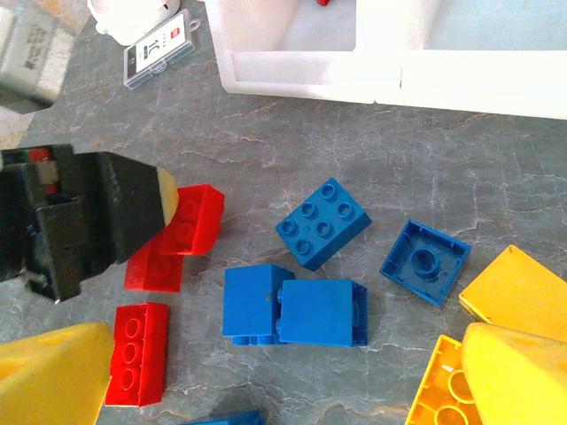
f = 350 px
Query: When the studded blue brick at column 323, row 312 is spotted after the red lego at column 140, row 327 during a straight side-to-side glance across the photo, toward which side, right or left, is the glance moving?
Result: right
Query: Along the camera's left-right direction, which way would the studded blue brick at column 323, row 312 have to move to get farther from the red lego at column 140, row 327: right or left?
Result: right
